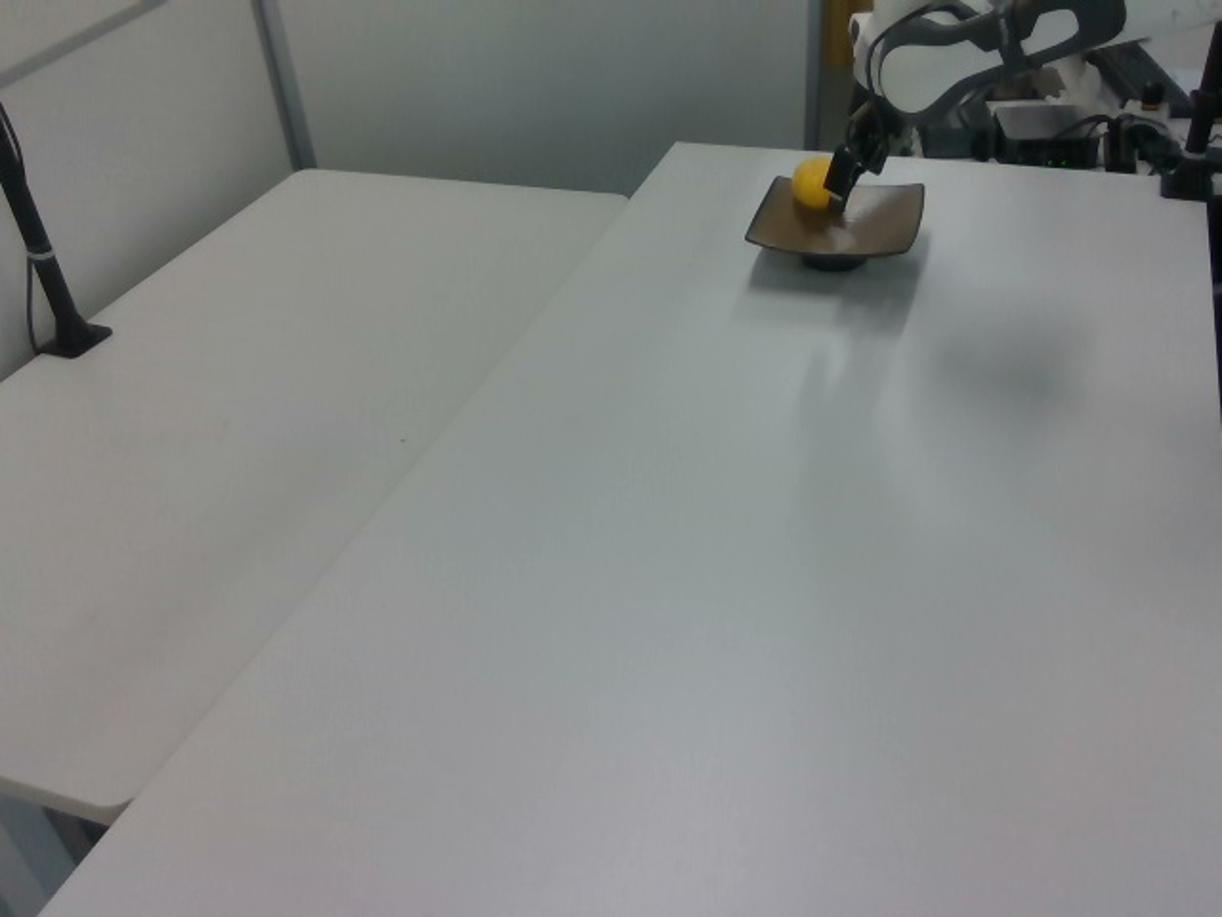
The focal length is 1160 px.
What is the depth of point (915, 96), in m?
1.148
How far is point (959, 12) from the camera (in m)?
1.150
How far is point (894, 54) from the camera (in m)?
1.146
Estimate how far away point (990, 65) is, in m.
1.088
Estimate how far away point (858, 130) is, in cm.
135.5
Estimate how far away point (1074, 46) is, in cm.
103.0
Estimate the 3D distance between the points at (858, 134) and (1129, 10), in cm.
39.3
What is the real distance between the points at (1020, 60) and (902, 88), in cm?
12.2
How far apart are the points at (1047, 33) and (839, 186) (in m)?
0.370
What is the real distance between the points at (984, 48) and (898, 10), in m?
0.165
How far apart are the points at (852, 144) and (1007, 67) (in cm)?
29.3
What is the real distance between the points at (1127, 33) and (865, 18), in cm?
38.1
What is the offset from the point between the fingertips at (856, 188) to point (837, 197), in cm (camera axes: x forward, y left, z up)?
-4.7, 3.3, -2.3
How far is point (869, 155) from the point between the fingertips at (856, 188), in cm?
8.5
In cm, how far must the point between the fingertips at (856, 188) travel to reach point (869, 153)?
8.6
